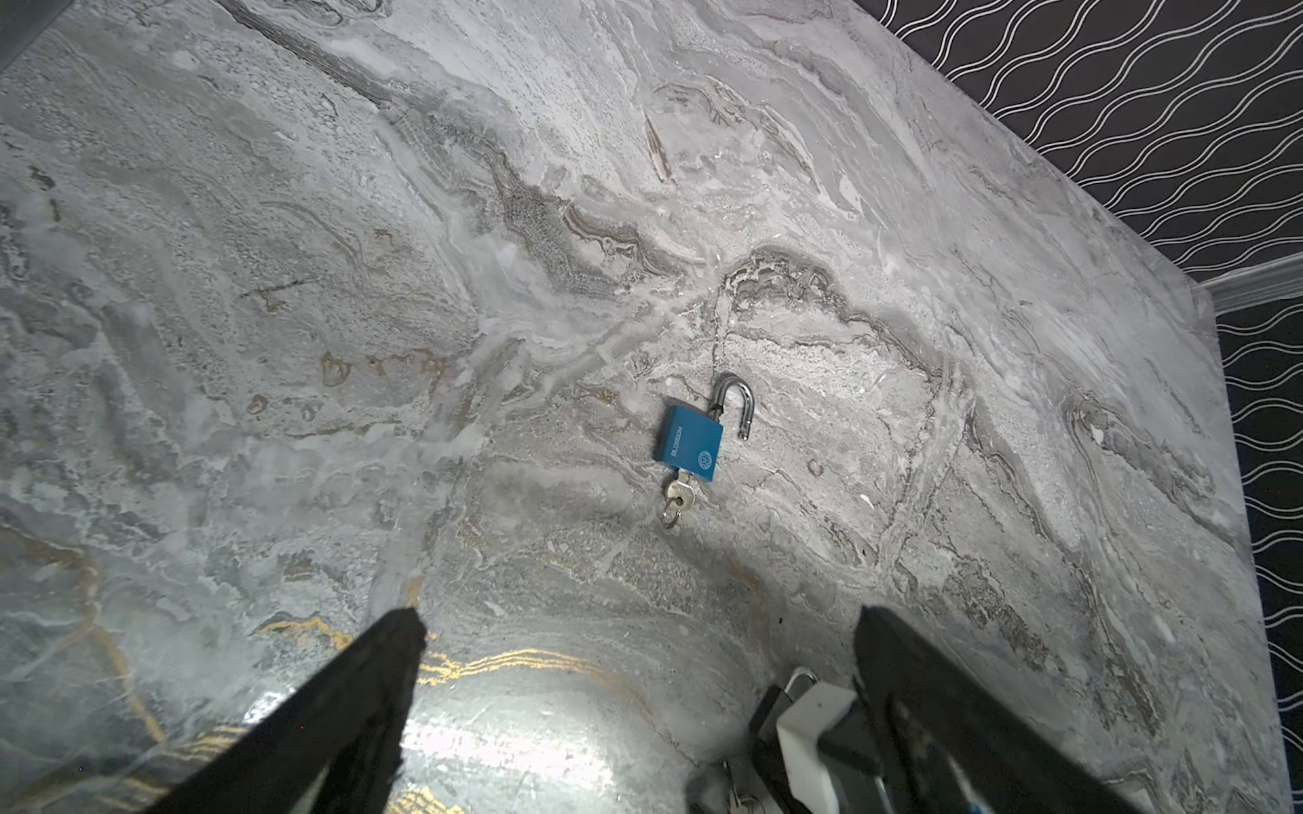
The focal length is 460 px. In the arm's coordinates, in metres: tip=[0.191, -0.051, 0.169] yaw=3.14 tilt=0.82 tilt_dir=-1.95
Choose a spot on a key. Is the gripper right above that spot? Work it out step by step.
Key: at (679, 490)
Spot straight below the gripper: (522, 571)
Gap right in the picture ≈ 0.091 m
Gap up in the picture ≈ 0.039 m
Picture right, in the arm's axes = (cos(yaw), sin(yaw)) = (cos(3.14), sin(3.14)) = (-1.000, 0.002)
Picture up, in the arm's axes = (-sin(yaw), cos(yaw)) = (-0.002, -1.000)
Move = gap right × picture right + gap up × picture up = 0.091 × (-1.000, 0.002) + 0.039 × (-0.002, -1.000) = (-0.091, -0.039) m
Target = tip + move = (0.191, -0.051) + (-0.091, -0.039) = (0.100, -0.090) m
Length of the move = √((-0.091)² + (-0.039)²) = 0.099 m
Lined up (within 0.02 m)? 0.099 ≥ 0.02, so no
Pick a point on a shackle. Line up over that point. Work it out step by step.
Shackle: at (737, 402)
Spot straight below the gripper: (522, 571)
Gap right in the picture ≈ 0.138 m
Gap up in the picture ≈ 0.095 m
Picture right, in the arm's axes = (cos(yaw), sin(yaw)) = (cos(3.14), sin(3.14)) = (-1.000, 0.002)
Picture up, in the arm's axes = (-sin(yaw), cos(yaw)) = (-0.002, -1.000)
Move = gap right × picture right + gap up × picture up = 0.138 × (-1.000, 0.002) + 0.095 × (-0.002, -1.000) = (-0.138, -0.095) m
Target = tip + move = (0.191, -0.051) + (-0.138, -0.095) = (0.053, -0.146) m
Length of the move = √((-0.138)² + (-0.095)²) = 0.168 m
Lined up before the move (within 0.02 m)? 0.168 ≥ 0.02, so no
